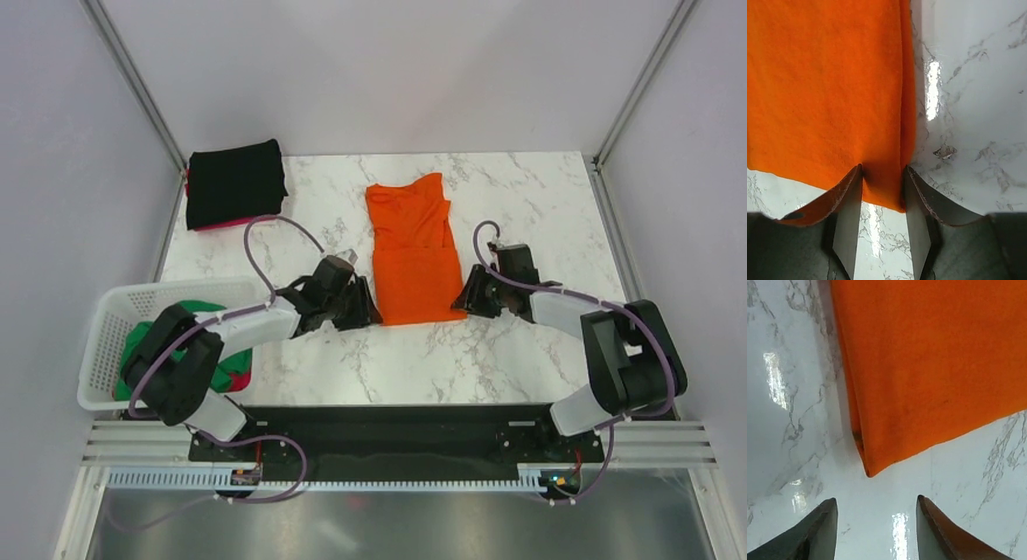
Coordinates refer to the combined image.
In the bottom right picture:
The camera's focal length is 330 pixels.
| jaw tip to the orange t-shirt at [967, 346] distance | 9.7 centimeters |
